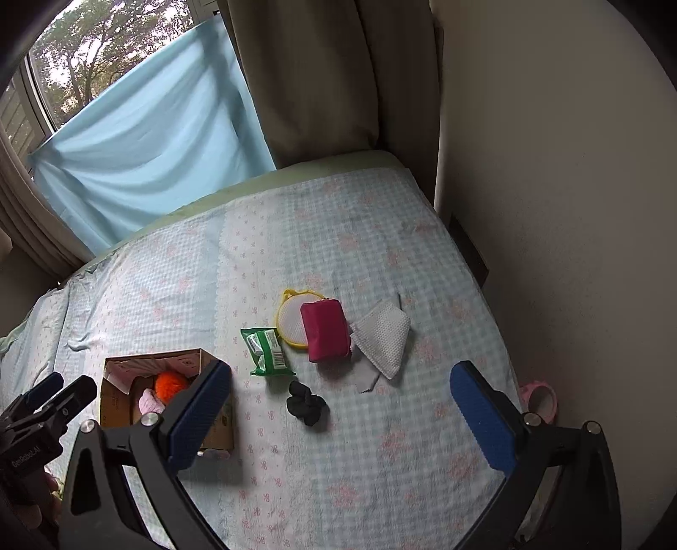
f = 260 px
**Question:** Find the depth of the black scrunchie at [307, 406]. Answer in inches. Number only.
**Answer:** 14.3

**Question:** Find the depth of the magenta pouch at [325, 330]. Answer in inches. Number only.
**Answer:** 16.1

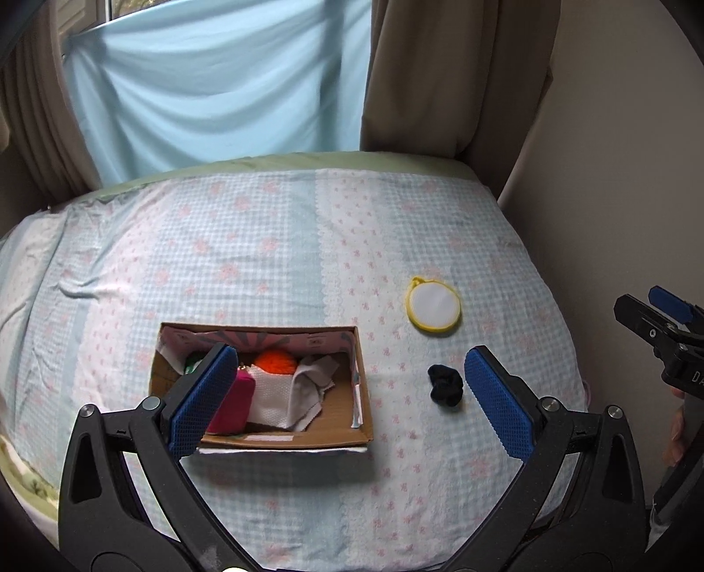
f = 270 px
**Question:** Find the depth of the point at [189, 170]. Answer in inches. Number only.
**Answer:** 28.3

**Question:** Find the depth of the cardboard box at [363, 413]. Answer in inches. Number only.
**Answer:** 12.5

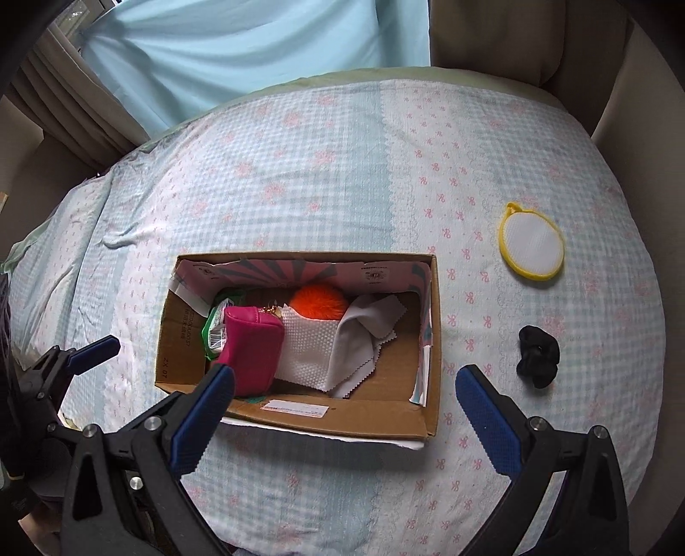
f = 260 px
**Question:** Find the depth of the point at [396, 399]. Answer in inches. Number only.
**Answer:** 11.4

**Question:** Find the depth of the point at [534, 154]. Answer in inches. Number only.
**Answer:** 13.4

